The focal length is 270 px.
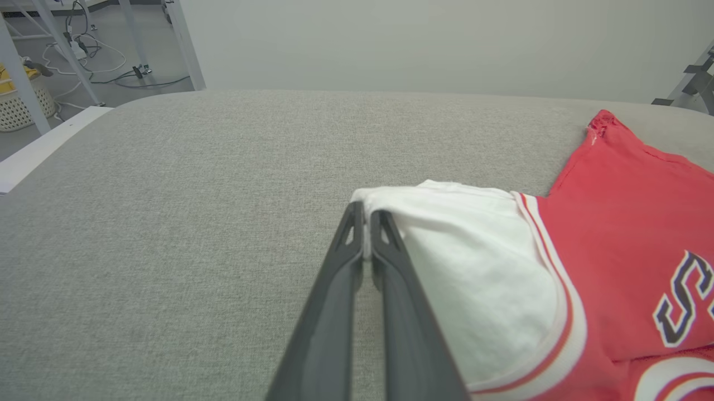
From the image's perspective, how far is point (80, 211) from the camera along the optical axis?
21.5 cm

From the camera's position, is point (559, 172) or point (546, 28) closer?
point (559, 172)

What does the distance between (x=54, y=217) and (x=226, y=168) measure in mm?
141

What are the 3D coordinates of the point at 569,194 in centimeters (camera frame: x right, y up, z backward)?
(19.3, -0.4, -24.2)

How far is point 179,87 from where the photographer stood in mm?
1213

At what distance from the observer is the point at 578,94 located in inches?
25.88

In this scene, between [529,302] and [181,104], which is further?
[181,104]

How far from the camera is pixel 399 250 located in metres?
0.082

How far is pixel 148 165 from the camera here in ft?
0.838

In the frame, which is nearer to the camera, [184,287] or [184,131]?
[184,287]

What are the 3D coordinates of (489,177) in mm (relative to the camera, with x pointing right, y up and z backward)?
(125, 12, -256)

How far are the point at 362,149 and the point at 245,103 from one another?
18.5 centimetres

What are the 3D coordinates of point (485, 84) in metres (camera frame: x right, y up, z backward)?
(0.301, 0.248, -0.636)

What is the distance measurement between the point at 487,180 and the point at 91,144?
0.420 metres

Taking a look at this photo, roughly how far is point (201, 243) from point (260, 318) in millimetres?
75

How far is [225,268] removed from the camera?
183 millimetres

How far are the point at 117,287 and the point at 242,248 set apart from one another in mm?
81

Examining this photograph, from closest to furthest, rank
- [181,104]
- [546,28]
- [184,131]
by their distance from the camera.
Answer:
[184,131], [181,104], [546,28]

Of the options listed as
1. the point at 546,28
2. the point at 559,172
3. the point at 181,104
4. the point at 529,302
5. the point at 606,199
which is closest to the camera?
the point at 529,302

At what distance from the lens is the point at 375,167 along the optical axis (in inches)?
10.17

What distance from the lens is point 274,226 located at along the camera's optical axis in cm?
20.6

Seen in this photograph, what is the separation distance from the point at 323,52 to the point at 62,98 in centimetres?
128.1

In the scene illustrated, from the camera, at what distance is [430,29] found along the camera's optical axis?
55.2 centimetres
